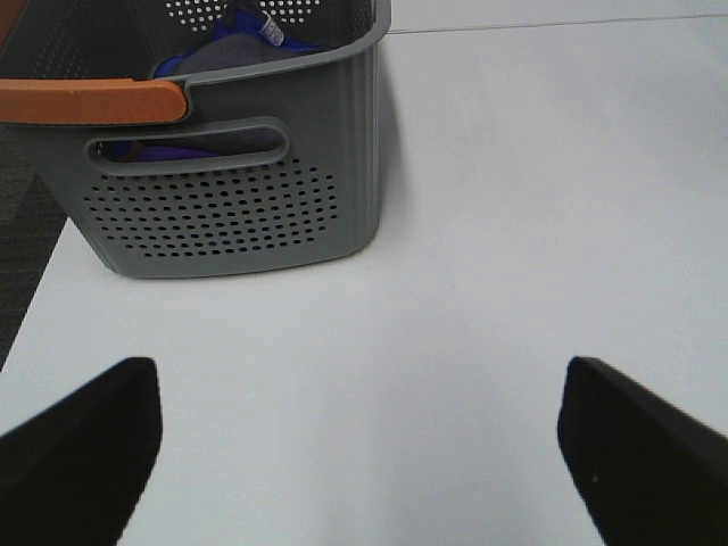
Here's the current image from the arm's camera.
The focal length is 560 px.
From the camera, how far is the spot at (279,391)?
0.381 metres

How far is the spot at (432,380) from where the picture was taken?
0.378 metres

Which is farther away in this picture, the spot at (532,40) or the spot at (672,340)?
the spot at (532,40)

I want to know how far the spot at (331,403) is from the camera.
0.373 metres

For the spot at (289,382) and the spot at (484,163), which is farther from the camera?
the spot at (484,163)

